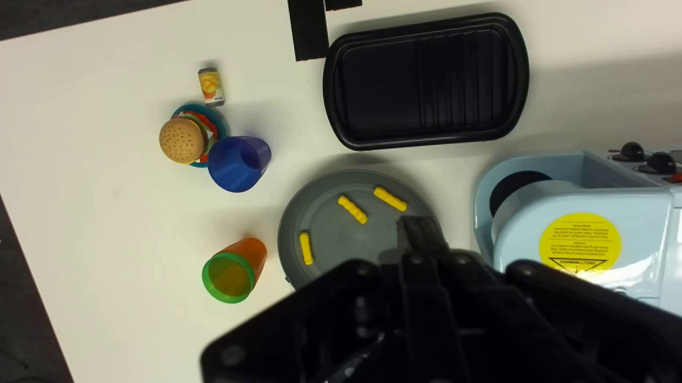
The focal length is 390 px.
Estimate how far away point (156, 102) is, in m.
0.621
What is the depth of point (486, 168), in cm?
54.6
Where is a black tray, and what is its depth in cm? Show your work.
Position in the image: (427, 85)
Edges: (323, 97), (529, 71)
Size in pixels = sqrt((529 - 323)^2 + (97 - 71)^2) = 208 px
Real size: about 26.5 cm
Depth = focal length * real size / size in pixels = 390 * 26.5 / 208 = 49.7 cm
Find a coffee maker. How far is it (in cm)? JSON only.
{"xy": [640, 229], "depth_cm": 33.5}
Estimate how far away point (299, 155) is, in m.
0.597
